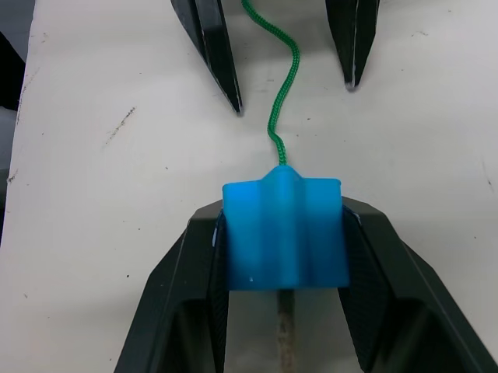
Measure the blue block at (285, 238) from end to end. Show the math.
Real span ≈ 3.0 cm
Edge pixels: (281, 165), (288, 288)
Apparent span = √((288 - 281)² + (288 - 165)²) = 123 px
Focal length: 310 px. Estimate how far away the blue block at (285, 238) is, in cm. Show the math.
Distance = focal length · real span / apparent span = 310 · 3.0 / 123 = 7.6 cm
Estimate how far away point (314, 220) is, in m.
0.079
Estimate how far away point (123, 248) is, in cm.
10.1
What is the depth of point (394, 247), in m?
0.065
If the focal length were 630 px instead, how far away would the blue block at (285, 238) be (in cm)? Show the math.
Distance = focal length · real span / apparent span = 630 · 3.0 / 123 = 15.4 cm
